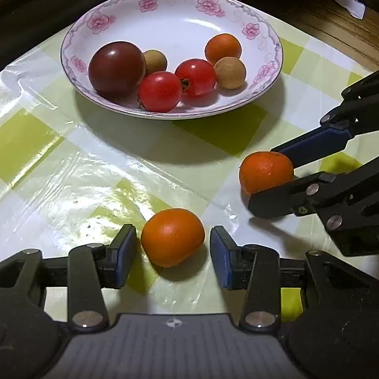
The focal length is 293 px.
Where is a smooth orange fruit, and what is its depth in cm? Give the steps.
Location: (172, 237)
Endpoints: (144, 251), (200, 221)
Size in pixels = √((200 - 144)² + (251 - 221)²) = 64 px
Actual size ≈ 3.3 cm
Distance = focal length · actual size / size in pixels = 293 · 3.3 / 64 = 15.1 cm
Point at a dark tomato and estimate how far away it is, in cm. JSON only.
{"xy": [117, 70], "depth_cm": 18.6}
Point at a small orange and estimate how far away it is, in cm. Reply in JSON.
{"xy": [223, 48], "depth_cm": 21.8}
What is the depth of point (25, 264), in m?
0.081
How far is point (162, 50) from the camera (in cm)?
25.2
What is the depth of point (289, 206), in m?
0.145
